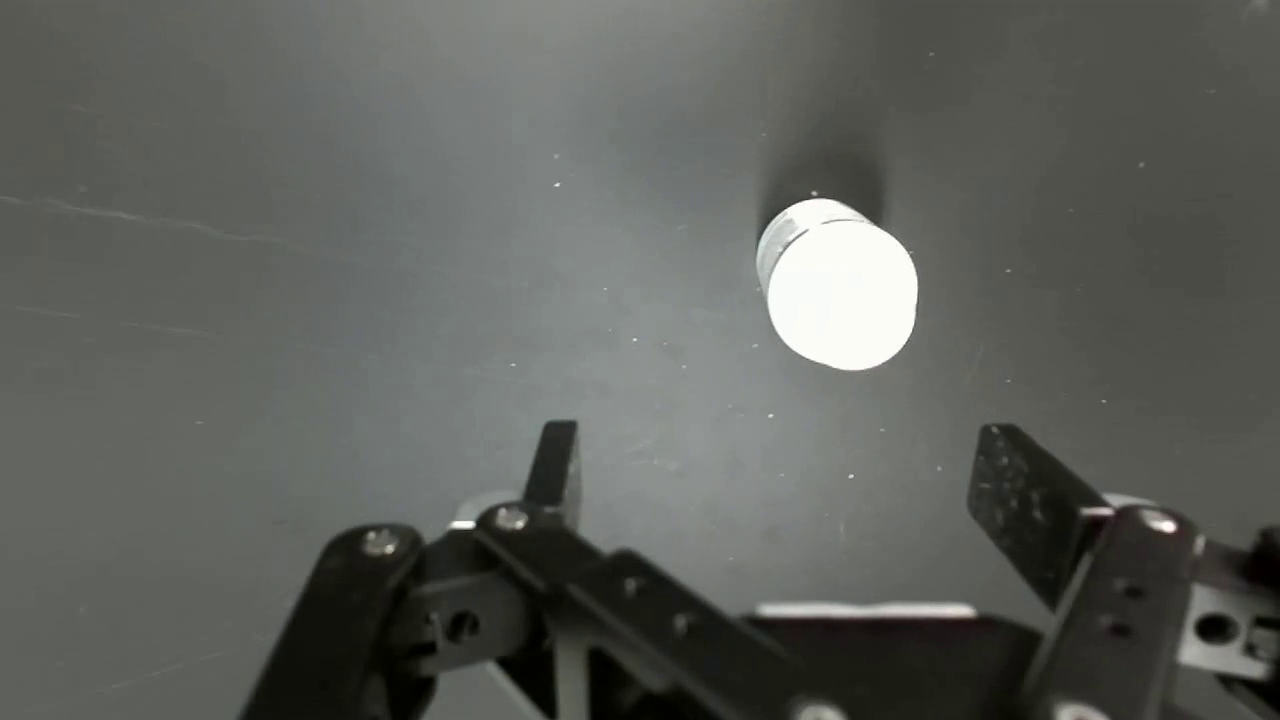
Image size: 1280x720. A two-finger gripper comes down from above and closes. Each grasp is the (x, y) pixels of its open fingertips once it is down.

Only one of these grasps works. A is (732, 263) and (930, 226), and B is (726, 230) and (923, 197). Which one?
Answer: A

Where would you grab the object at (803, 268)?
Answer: [[754, 343], [921, 224]]

